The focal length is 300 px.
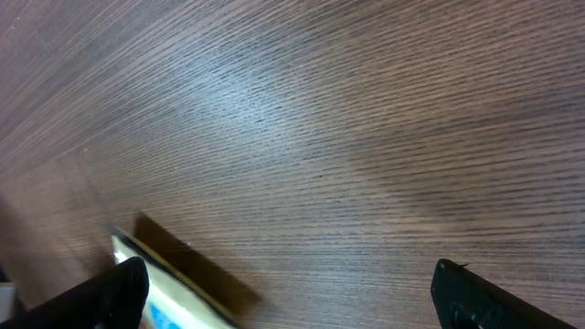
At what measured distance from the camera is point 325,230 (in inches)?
6.57

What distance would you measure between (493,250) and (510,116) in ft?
0.197

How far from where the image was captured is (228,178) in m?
0.188

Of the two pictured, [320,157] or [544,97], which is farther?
[320,157]

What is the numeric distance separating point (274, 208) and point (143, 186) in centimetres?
11.6

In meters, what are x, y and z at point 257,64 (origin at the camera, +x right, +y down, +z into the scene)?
(-0.017, -0.052, 0.155)

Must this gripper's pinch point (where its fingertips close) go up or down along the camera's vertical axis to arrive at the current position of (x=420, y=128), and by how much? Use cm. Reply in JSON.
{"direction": "up", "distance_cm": 5.0}

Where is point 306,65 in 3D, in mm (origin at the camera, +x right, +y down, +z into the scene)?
(8, -48, 144)

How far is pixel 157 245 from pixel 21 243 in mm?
269

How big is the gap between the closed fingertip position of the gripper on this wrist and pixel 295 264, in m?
0.094

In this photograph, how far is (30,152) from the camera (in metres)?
0.293

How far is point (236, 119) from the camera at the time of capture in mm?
172

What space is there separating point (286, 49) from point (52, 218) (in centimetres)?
32.6

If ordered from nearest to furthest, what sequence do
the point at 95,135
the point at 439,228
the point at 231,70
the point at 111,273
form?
the point at 111,273
the point at 439,228
the point at 231,70
the point at 95,135

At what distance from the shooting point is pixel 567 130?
108mm

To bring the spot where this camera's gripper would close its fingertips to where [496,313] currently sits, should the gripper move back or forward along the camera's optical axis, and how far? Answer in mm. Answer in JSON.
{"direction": "back", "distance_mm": 29}

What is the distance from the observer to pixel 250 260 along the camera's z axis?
0.200 meters

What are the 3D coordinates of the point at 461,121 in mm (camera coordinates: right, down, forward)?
(71, -18, 122)

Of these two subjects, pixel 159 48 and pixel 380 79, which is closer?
pixel 380 79

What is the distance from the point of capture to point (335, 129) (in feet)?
0.483

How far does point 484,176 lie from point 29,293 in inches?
22.26

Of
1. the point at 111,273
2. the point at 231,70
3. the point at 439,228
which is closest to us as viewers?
the point at 111,273

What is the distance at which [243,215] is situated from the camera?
0.627ft

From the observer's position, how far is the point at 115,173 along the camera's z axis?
240 millimetres

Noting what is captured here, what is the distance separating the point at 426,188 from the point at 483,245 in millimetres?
35

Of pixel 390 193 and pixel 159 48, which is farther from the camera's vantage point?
pixel 159 48

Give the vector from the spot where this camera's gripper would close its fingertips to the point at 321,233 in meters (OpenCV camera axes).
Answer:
(0.018, 0.005, 0.074)
